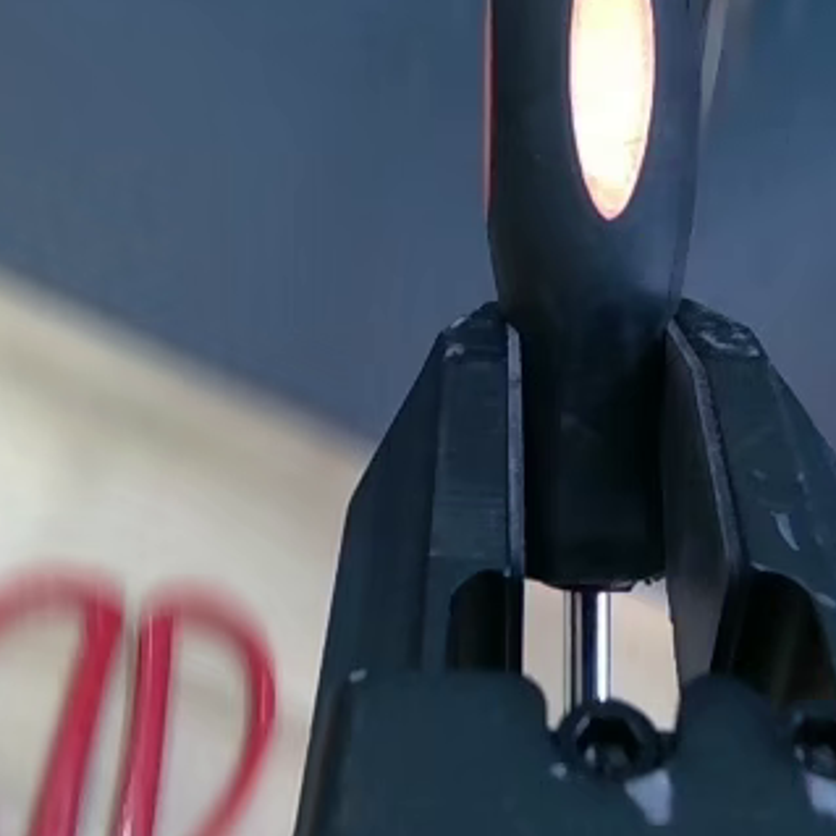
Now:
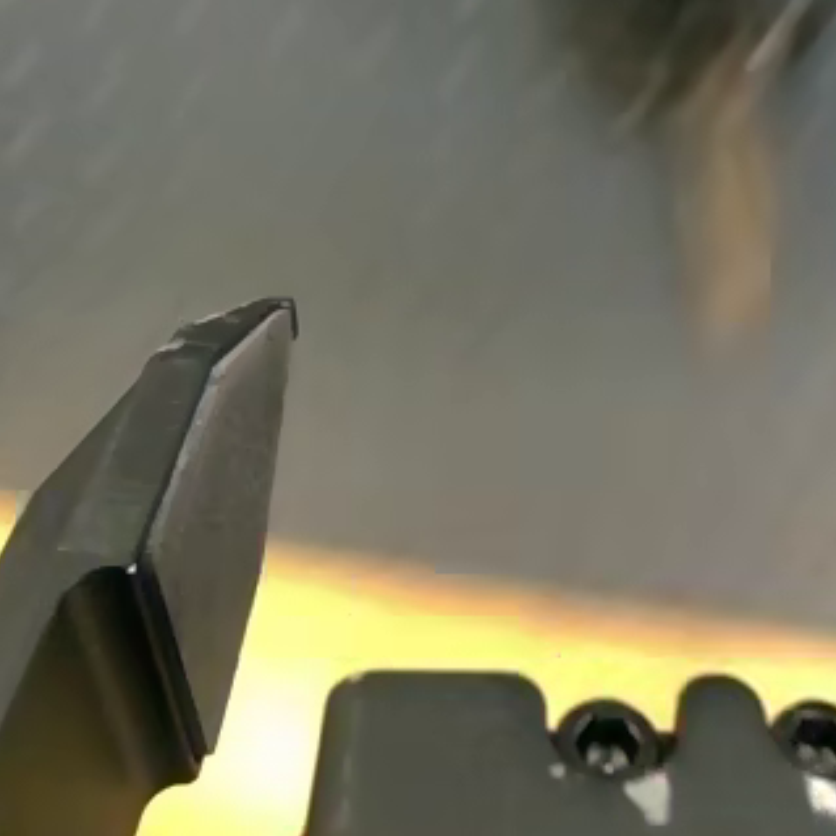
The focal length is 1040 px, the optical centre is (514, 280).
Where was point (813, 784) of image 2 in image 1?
on the gripper
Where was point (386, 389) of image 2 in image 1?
[247, 134]
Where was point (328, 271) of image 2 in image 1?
out of view
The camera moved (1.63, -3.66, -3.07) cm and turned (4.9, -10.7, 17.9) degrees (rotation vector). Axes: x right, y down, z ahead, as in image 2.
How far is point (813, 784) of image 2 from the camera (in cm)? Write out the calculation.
In image 1: it moves with the camera, so can't triangulate
Depth ~ 5.7 cm
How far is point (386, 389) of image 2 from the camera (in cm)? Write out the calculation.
In image 1: (247, 134)
Lens distortion: small
Corrected for the turn = (247, 134) rotated by (-4.9, 10.7, -17.9) degrees = (428, 282)
Parallax in y = 282 - 389 = -107 px
Pixels from centre = 282 - 280 = 2 px
Depth = (focal length * move down - pixels from centre * move ahead) / parallax = (1040 * (-3.66) - 2 * (-3.07)) / (-107) = (-3806.4 - (-6.14)) / (-107) = -3800.26 / (-107) = 35.5 cm
